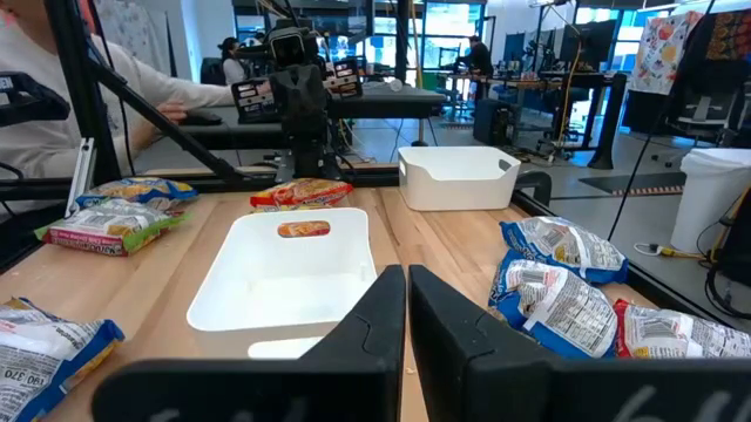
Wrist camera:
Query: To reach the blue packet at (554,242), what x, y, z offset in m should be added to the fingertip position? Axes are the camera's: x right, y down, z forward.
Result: 0.211, 0.017, 0.352
